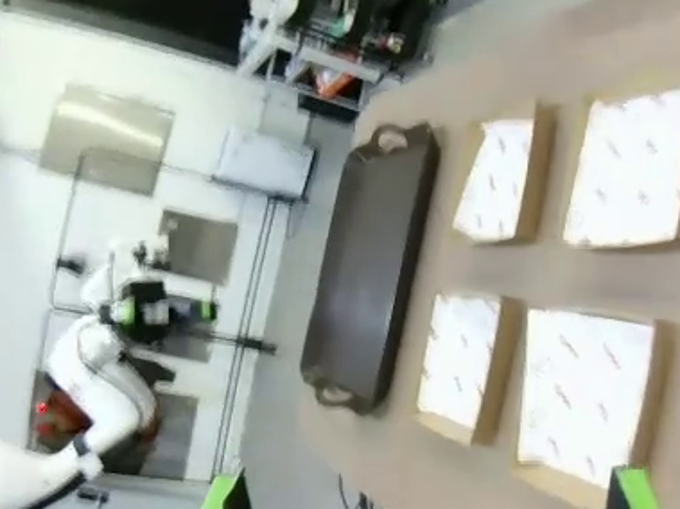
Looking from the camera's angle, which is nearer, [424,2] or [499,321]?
[499,321]

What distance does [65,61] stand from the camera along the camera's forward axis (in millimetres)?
3840

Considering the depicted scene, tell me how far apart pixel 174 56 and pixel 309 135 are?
1068 millimetres

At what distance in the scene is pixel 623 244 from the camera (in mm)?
470

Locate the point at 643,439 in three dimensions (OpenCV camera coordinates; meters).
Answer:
(0.214, 0.131, 0.413)

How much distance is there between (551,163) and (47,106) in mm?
3894

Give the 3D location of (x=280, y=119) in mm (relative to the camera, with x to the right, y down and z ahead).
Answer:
(-410, -918, 4348)

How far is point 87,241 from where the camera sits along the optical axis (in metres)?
3.842

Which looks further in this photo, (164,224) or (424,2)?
(164,224)

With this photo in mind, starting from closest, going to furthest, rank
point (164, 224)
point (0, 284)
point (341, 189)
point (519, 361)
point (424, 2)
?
point (519, 361), point (341, 189), point (424, 2), point (0, 284), point (164, 224)

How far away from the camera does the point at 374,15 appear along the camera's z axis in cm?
299.0

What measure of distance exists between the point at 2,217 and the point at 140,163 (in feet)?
3.092

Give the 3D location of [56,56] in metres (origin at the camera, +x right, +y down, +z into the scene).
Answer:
(-1.846, -1.290, 3.819)

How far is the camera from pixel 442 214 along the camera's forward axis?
77.8 centimetres

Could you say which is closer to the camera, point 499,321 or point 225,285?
point 499,321

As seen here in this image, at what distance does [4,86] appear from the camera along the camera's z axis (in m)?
3.682

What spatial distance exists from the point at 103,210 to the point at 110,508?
1892mm

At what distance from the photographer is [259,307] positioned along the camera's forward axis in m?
4.228

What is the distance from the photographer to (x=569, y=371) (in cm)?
49.8

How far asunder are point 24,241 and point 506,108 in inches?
144.96

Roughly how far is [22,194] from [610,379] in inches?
155.01

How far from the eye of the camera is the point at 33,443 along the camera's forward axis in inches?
142.98

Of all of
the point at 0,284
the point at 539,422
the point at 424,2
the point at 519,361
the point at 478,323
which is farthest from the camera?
the point at 0,284
